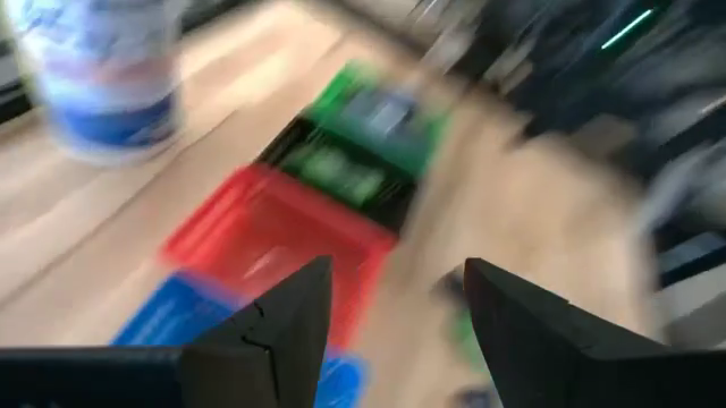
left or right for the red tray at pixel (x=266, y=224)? Left.
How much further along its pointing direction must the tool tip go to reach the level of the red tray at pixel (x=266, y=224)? 9.5 inches.
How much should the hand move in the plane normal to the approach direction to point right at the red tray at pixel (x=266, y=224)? Left: 4.4 inches and down: 3.4 inches.
